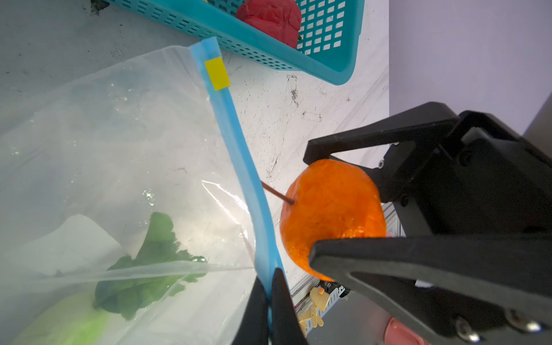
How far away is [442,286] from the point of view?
2.52 inches

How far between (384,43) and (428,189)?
1.618 ft

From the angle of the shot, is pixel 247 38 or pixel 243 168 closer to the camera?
pixel 243 168

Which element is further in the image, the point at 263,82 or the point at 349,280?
the point at 263,82

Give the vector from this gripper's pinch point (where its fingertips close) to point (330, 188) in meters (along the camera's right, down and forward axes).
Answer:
(0.030, -0.042, 0.000)

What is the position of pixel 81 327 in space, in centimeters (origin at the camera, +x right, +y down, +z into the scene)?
(-17.6, 13.7, 18.0)

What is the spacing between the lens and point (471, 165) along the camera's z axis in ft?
0.308

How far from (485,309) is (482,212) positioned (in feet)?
0.129

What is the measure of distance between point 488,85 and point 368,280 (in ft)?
1.974

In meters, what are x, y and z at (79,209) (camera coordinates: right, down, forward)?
(-0.177, 0.034, 0.179)

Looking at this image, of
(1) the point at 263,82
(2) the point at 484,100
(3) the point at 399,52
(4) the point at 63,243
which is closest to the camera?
(4) the point at 63,243

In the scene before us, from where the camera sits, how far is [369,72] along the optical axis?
17.67 inches

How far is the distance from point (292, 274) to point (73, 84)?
1.275 ft

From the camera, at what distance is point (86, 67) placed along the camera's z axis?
0.563 feet

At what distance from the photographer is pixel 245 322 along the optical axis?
2.52 inches

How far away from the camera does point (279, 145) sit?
31.4 centimetres

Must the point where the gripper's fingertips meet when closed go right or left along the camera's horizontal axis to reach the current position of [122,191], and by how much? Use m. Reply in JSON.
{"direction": "left", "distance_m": 0.148}

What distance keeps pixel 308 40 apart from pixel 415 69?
0.420 metres

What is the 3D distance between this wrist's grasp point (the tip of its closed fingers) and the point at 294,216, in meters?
0.032

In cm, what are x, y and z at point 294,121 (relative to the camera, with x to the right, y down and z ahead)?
(4.0, -7.6, 32.8)

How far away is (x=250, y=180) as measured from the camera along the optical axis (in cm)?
8.8

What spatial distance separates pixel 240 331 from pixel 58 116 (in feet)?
0.720

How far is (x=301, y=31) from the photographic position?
0.888ft

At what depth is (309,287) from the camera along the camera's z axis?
1.355 ft

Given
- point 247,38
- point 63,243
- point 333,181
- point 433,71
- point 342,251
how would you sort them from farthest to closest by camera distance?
1. point 433,71
2. point 63,243
3. point 247,38
4. point 333,181
5. point 342,251

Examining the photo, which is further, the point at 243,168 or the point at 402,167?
the point at 402,167

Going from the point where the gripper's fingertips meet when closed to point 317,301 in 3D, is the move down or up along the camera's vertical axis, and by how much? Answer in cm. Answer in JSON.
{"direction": "down", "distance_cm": 20.6}
